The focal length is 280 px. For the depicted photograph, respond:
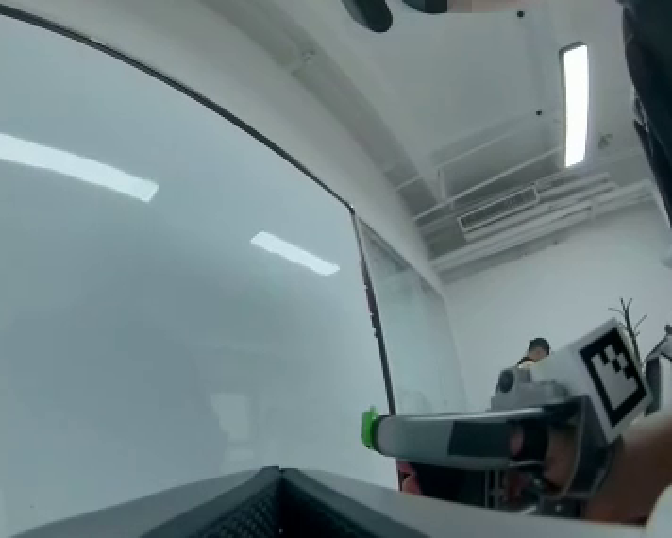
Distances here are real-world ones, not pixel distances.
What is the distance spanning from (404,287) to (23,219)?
217.7 centimetres

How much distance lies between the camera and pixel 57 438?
4.47 inches

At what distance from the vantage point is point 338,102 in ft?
7.628

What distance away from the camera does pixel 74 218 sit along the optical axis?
0.188m

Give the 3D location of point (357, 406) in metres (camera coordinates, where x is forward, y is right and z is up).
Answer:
(0.426, 0.041, -0.219)

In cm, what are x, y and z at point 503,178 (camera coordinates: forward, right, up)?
(310.0, 186.7, 104.8)

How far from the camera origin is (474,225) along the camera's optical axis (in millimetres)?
3087

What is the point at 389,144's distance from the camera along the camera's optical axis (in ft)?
9.130

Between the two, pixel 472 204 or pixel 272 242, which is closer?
pixel 272 242

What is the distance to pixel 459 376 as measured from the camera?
2.959 meters

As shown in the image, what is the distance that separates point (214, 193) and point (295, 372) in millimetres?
256

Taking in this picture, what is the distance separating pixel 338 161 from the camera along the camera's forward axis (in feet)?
6.621

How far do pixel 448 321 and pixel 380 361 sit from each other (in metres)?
3.036

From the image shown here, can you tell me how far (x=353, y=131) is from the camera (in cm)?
261.2

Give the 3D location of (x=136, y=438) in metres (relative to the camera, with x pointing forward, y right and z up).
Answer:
(0.160, -0.153, -0.129)

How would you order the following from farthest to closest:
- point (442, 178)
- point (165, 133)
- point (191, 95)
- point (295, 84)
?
1. point (442, 178)
2. point (295, 84)
3. point (191, 95)
4. point (165, 133)

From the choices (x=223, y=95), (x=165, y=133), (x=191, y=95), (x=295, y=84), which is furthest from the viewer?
(x=295, y=84)

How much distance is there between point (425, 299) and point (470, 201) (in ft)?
4.749

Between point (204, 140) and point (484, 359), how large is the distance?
11.726ft

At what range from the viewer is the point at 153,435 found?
6.80 inches

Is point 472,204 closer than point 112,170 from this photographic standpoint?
No

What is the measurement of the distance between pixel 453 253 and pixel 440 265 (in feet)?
0.702

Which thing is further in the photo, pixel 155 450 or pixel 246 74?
pixel 246 74
